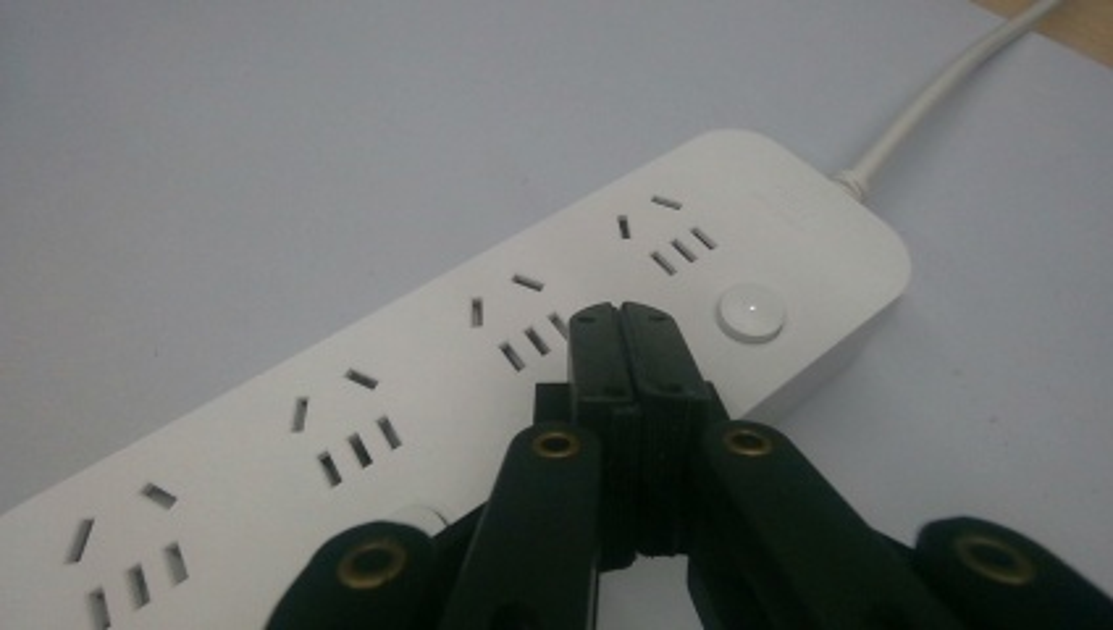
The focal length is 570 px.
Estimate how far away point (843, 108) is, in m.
0.210
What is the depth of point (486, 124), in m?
0.212
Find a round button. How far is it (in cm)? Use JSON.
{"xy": [752, 313], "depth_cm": 12.5}
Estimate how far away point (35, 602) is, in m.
0.099
